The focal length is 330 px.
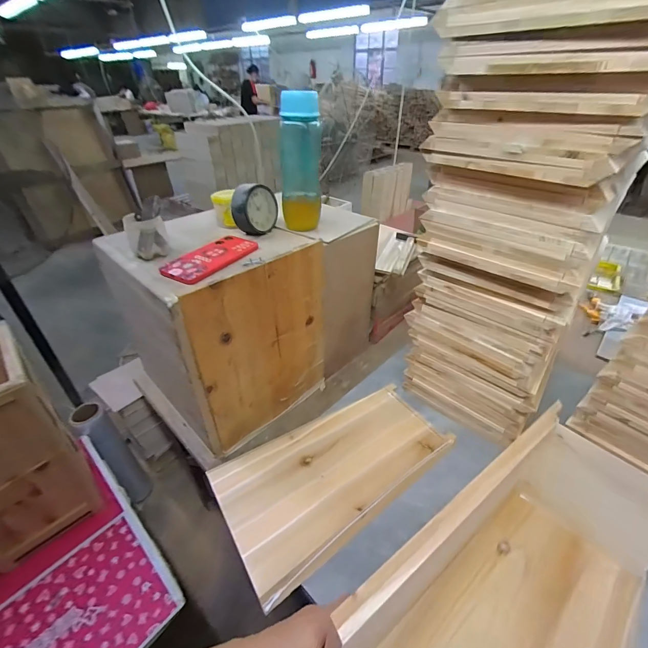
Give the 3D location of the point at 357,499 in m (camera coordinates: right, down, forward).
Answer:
(0.058, 0.304, 0.576)

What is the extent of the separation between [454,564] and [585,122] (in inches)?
23.65

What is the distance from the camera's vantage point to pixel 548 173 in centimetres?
41.9

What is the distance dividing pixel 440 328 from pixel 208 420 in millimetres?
478

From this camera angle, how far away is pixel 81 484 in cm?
76.5

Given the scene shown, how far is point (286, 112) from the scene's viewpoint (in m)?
0.564

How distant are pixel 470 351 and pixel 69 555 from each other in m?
0.965

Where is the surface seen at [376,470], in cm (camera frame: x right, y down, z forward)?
(9.8, 27.5, 62.3)

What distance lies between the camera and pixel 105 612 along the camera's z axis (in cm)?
66.5

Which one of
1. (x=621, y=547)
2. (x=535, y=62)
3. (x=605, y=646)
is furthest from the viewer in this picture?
(x=621, y=547)

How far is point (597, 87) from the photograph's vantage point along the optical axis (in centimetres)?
34.9

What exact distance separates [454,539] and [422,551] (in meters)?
0.243

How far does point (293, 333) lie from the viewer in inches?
25.90

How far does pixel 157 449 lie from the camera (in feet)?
3.497

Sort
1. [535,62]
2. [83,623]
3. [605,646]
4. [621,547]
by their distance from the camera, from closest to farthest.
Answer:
[535,62], [605,646], [621,547], [83,623]

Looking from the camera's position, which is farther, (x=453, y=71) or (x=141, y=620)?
(x=141, y=620)

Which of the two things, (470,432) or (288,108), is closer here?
(288,108)

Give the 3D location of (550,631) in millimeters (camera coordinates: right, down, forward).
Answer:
(296, 402, 434)

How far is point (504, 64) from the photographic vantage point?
0.388 meters

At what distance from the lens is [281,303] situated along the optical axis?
1.976ft

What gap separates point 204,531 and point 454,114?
4.343 feet

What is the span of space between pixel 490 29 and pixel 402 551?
567mm

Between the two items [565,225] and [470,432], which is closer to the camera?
[565,225]
